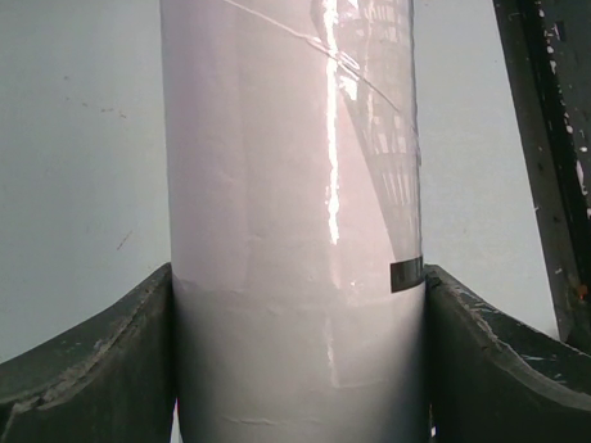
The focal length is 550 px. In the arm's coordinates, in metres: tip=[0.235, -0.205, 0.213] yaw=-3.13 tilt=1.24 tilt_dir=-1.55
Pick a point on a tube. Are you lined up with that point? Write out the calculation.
Tube: pixel (298, 285)
Going straight down, the gripper lands at: (305, 277)
Error right in the picture ≈ 0.001 m
Error up in the picture ≈ -0.012 m
Picture right, in the arm's axes = (cos(yaw), sin(yaw)) = (cos(-3.13), sin(-3.13)) = (-1.000, -0.012)
Picture up, in the arm's axes = (-sin(yaw), cos(yaw)) = (0.012, -1.000)
Move = error right × picture right + error up × picture up = 0.001 × (-1.000, -0.012) + (-0.012) × (0.012, -1.000) = (-0.001, 0.012) m
Target = tip + move = (0.235, -0.205) + (-0.001, 0.012) = (0.234, -0.193) m
Distance to move = √((-0.001)² + 0.012²) = 0.012 m
Lined up (within 0.02 m)? 0.012 < 0.02, so yes
